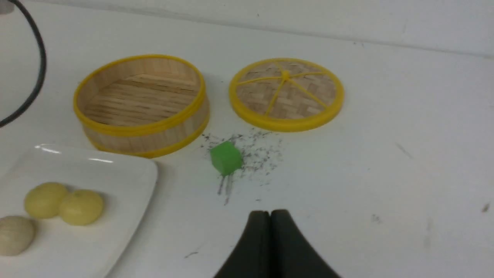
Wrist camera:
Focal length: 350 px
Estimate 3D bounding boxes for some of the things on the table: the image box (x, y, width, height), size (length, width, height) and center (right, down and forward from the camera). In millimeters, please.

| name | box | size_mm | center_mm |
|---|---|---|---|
| green cube | [210, 141, 33, 35] | [38, 35, 35] | [-32, 33, 541] |

